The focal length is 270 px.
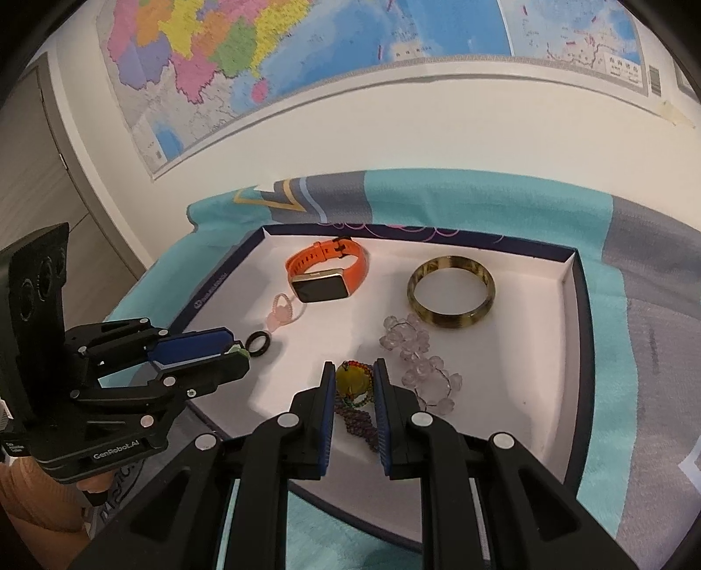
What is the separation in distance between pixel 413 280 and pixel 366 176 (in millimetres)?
144

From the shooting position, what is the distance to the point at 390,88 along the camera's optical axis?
19.0 centimetres

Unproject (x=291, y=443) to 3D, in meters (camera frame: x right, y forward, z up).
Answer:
(-0.018, 0.073, -0.043)

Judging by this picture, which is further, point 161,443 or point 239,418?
point 239,418

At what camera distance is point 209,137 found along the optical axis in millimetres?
334

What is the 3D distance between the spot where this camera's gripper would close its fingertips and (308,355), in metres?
0.060

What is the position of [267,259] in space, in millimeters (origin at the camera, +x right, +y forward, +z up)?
(-91, 277, 48)

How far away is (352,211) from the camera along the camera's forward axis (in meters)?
0.299

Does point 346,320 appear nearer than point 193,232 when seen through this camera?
Yes

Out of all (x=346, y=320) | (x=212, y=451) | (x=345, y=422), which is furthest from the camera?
(x=346, y=320)

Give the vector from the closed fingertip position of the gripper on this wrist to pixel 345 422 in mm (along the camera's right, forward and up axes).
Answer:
(-5, 12, -30)

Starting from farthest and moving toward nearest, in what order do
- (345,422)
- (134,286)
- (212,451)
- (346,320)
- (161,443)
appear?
(134,286) > (346,320) > (345,422) > (161,443) > (212,451)

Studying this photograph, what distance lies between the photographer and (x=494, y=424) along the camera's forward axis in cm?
11.5

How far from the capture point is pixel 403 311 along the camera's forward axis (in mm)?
182

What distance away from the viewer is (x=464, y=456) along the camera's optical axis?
0.060m

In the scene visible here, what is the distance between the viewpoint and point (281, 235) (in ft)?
0.899

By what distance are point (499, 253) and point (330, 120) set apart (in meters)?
0.222

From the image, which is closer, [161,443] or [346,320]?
[161,443]

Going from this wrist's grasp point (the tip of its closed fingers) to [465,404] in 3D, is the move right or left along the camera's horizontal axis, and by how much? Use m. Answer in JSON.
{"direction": "right", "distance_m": 0.060}

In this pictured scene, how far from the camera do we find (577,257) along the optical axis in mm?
130

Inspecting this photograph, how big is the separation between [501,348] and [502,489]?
10.8 cm

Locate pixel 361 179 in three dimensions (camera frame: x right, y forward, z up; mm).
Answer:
(10, 267, 132)

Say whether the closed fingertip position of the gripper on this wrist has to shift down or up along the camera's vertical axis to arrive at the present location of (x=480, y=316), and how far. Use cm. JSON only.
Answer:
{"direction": "up", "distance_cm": 2.8}

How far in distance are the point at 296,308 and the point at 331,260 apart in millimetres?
59

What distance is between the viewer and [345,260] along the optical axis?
0.786ft

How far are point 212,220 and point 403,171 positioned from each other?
0.380 meters

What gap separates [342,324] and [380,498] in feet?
0.386
